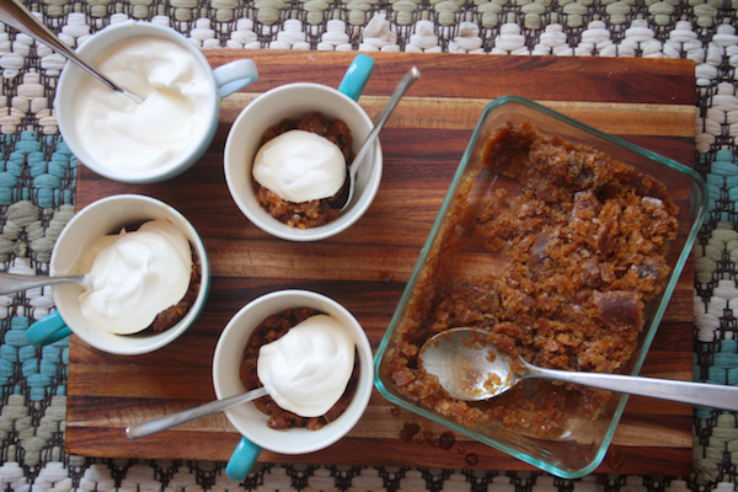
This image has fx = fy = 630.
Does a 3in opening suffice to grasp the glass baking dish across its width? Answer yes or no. no
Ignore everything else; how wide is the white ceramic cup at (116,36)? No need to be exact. 4in
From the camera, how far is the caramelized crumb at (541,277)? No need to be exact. 18in
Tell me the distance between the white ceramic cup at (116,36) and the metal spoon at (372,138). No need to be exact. 8in
